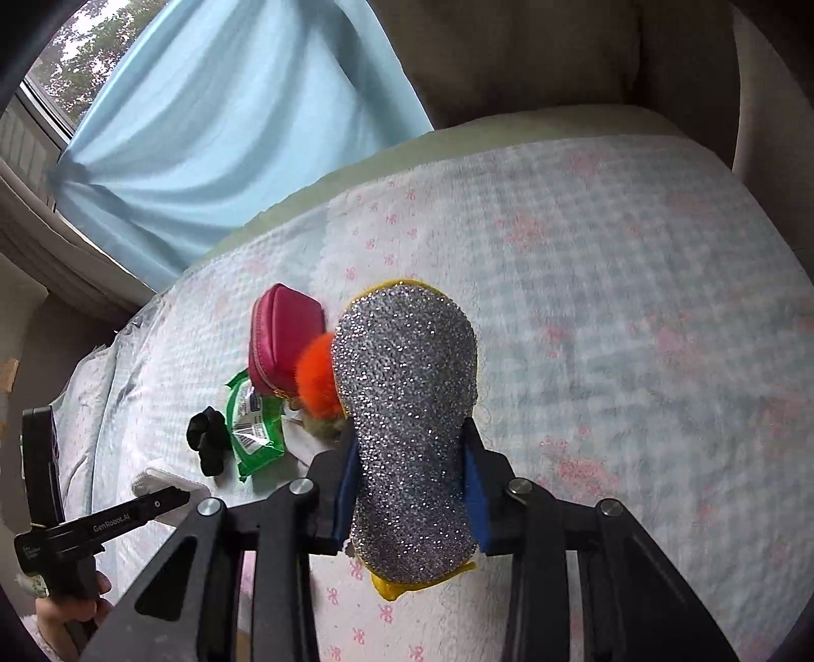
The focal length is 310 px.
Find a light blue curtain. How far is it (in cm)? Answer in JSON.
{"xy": [229, 117], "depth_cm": 50.2}
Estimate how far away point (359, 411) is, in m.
0.105
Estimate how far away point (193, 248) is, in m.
0.880
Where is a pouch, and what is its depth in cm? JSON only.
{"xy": [283, 336], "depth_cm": 24.2}
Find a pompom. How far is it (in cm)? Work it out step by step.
Pixel: (316, 375)
Edges: (312, 341), (322, 420)
Size in the image = √((322 − 312)² + (420 − 341)²) = 80 px
Physical size ≈ 5.6 cm
Distance = focal length × physical size / size in the image = 310 × 5.6 / 80 = 21.7 cm
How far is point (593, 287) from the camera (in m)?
0.200
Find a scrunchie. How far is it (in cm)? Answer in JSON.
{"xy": [206, 438], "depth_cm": 26.2}
